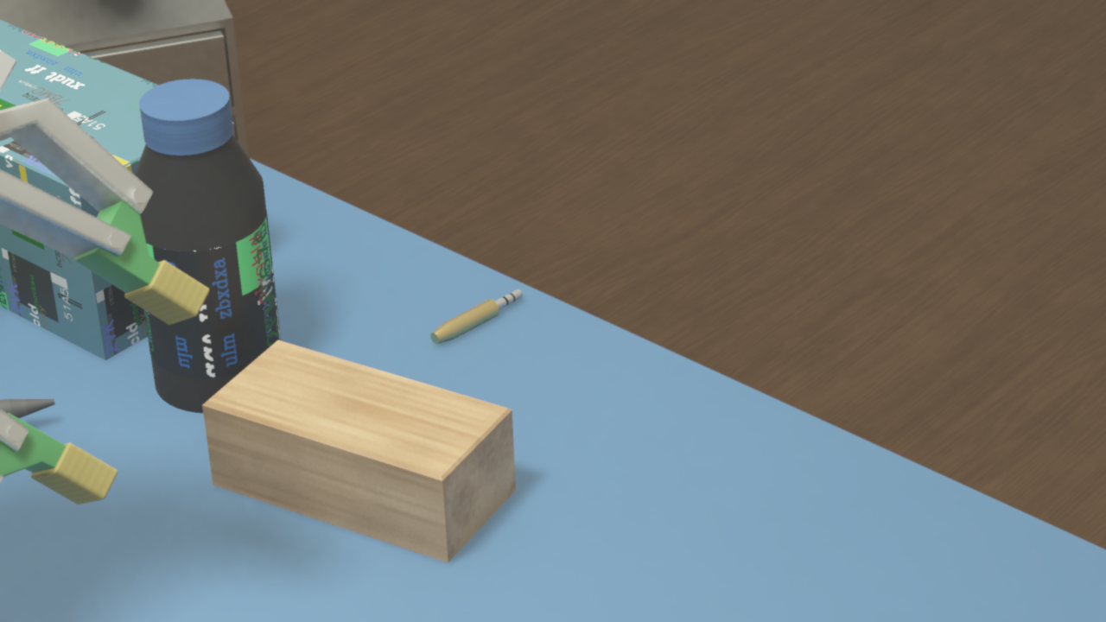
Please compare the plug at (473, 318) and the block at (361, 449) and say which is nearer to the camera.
The block is nearer.

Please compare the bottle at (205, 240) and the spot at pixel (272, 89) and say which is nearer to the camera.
The bottle at (205, 240) is nearer.

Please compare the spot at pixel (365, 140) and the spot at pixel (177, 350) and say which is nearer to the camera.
The spot at pixel (177, 350) is nearer.

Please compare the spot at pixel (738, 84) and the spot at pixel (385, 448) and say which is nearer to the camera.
The spot at pixel (385, 448) is nearer.

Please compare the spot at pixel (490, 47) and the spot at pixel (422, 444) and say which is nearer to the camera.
The spot at pixel (422, 444) is nearer.

